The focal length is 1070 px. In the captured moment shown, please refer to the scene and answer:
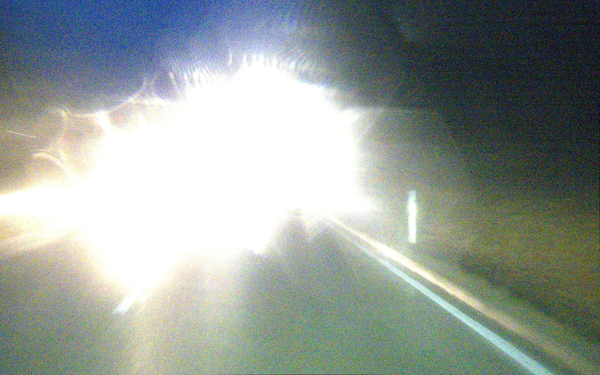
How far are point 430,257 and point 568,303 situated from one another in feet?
15.9

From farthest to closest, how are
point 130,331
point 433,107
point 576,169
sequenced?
1. point 433,107
2. point 576,169
3. point 130,331

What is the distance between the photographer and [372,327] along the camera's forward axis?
10.3 metres

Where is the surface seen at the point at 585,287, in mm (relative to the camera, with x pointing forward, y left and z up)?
(12831, -3449, -1235)

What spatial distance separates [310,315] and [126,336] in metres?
2.16

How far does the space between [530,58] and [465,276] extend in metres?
12.0

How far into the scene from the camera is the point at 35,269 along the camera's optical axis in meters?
15.4

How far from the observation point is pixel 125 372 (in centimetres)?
792

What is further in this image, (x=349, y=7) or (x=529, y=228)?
(x=349, y=7)

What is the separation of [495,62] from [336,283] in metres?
18.5

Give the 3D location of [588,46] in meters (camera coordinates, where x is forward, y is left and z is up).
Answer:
(20.38, -5.53, 2.59)

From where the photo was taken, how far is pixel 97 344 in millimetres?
9119

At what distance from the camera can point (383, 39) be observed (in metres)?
46.5

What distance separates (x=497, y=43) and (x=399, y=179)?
1096 cm

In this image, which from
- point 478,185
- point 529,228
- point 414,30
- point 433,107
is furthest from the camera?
point 433,107

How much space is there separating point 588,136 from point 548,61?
4.60 metres

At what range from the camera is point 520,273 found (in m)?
14.8

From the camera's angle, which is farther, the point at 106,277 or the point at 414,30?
the point at 414,30

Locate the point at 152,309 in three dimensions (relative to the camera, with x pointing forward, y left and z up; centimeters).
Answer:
(1146, 156, -134)

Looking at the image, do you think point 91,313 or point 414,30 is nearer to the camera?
point 91,313

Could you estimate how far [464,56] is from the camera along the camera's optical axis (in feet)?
110

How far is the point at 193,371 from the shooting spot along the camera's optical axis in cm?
805

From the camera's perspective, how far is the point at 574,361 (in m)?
8.29
